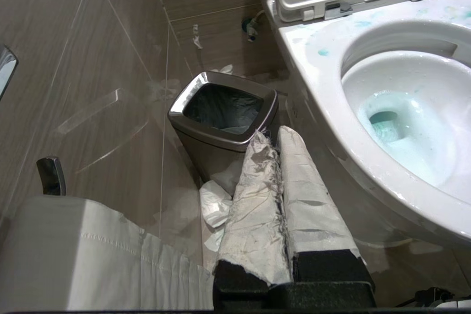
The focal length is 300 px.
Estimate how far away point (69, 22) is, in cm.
36.0
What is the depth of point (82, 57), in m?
0.37
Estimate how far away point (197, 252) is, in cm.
67.8
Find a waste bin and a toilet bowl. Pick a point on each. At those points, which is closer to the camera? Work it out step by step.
Waste bin: pixel (225, 105), depth ≈ 74.8 cm
Toilet bowl: pixel (412, 109), depth ≈ 58.5 cm
Compare the depths: 58.5 < 74.8
Closer: toilet bowl
